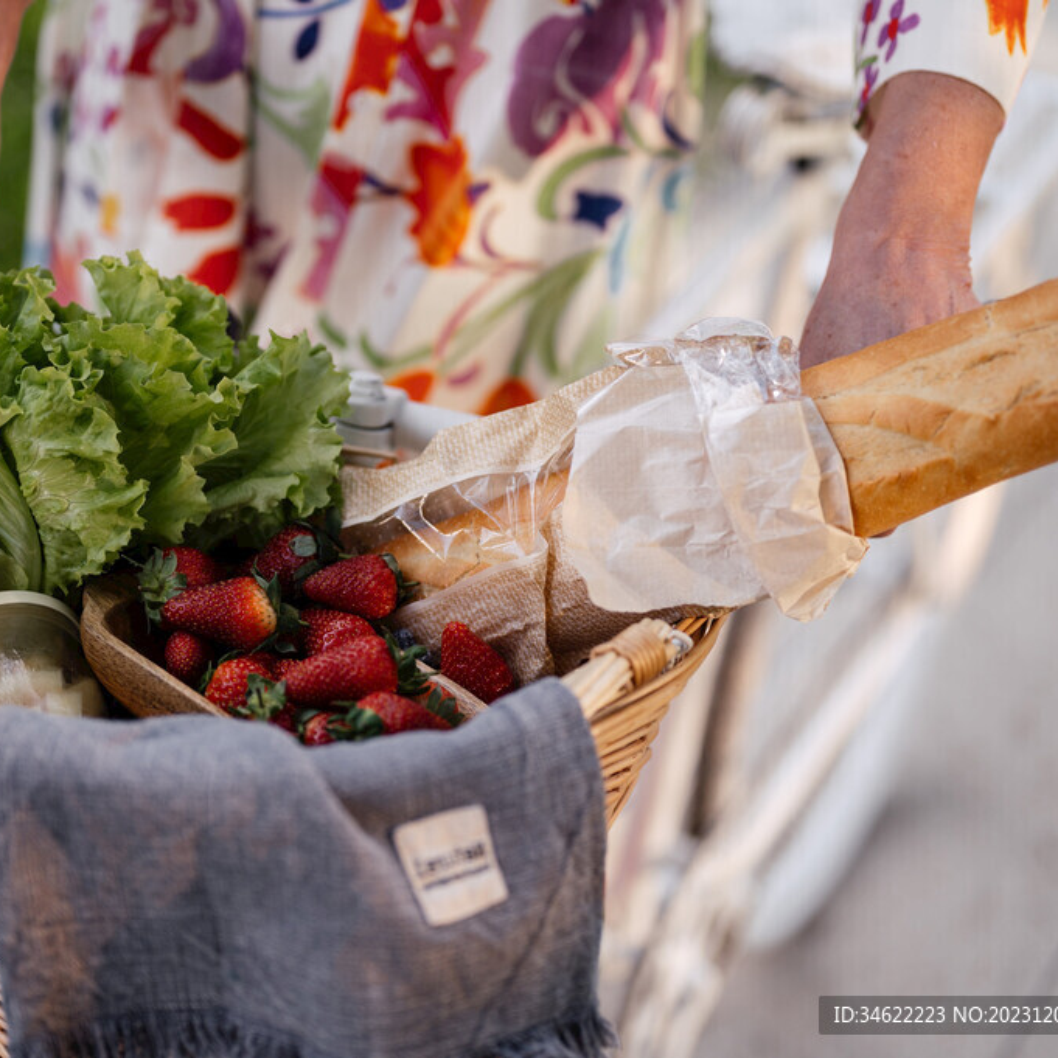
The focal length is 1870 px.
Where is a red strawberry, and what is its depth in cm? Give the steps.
Location: (224, 612)
Edges: (162, 609), (277, 616)
Span in the image = √((277 − 162)² + (616 − 609)²) = 115 px
Actual span ≈ 4.1 cm
Depth = focal length × actual span / span in the image = 1870 × 4.1 / 115 = 66.7 cm
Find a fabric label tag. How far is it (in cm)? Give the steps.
Location: (451, 864)
Edges: (432, 814), (469, 917)
Span in the image = √((469 − 432)² + (917 − 814)²) = 109 px
Actual span ≈ 3.3 cm
Depth = focal length × actual span / span in the image = 1870 × 3.3 / 109 = 56.6 cm
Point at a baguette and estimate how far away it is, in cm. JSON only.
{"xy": [954, 404], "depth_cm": 61.1}
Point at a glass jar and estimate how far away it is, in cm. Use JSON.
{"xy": [14, 653], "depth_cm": 65.9}
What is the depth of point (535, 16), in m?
0.83
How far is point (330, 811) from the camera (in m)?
0.54
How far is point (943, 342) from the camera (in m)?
0.62
